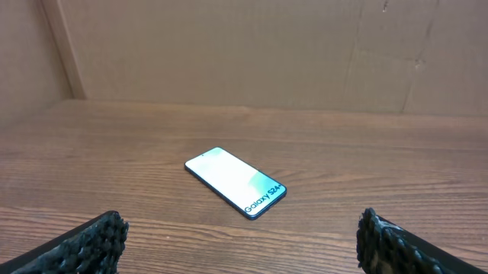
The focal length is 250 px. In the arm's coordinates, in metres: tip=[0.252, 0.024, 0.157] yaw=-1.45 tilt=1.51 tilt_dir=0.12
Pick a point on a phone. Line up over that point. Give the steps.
Phone: at (242, 186)
Spot straight below the gripper: below the image
Gap right in the image ≈ 0.002 m
Gap up in the image ≈ 0.208 m
Image right, in the arm's axes = (cos(yaw), sin(yaw)) = (cos(-1.45), sin(-1.45)) = (0.121, -0.993)
Image up, in the arm's axes = (-sin(yaw), cos(yaw)) = (0.993, 0.121)
Move = gap right × image right + gap up × image up = 0.002 × (0.121, -0.993) + 0.208 × (0.993, 0.121) = (0.207, 0.023) m
Goal = tip + move = (0.252, 0.024) + (0.207, 0.023) = (0.459, 0.047) m
Distance to move = √(0.207² + 0.023²) = 0.208 m
Lined up to begin with (within 0.02 m)? 0.208 ≥ 0.02, so no
